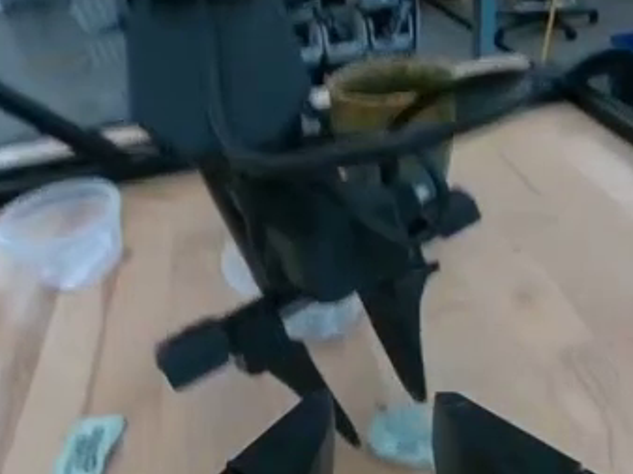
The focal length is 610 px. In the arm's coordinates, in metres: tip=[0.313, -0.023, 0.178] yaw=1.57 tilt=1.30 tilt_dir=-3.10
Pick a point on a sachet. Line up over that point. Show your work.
Sachet: at (401, 433)
Where the gripper would land: below the image
Gap right in the image ~ 0.007 m
Gap up in the image ~ 0.157 m
Image right, in the arm's axes = (cos(yaw), sin(yaw)) = (cos(1.57), sin(1.57)) = (0.001, 1.000)
Image up, in the arm's axes = (-sin(yaw), cos(yaw)) = (-1.000, 0.001)
Move = gap right * image right + gap up * image up = 0.007 * (0.001, 1.000) + 0.157 * (-1.000, 0.001) = (-0.157, 0.007) m
Goal = tip + move = (0.313, -0.023) + (-0.157, 0.007) = (0.156, -0.016) m
Distance to move = sqrt((-0.157)**2 + 0.007**2) = 0.157 m
Lined up to begin with (within 0.02 m)? 0.157 >= 0.02, so no
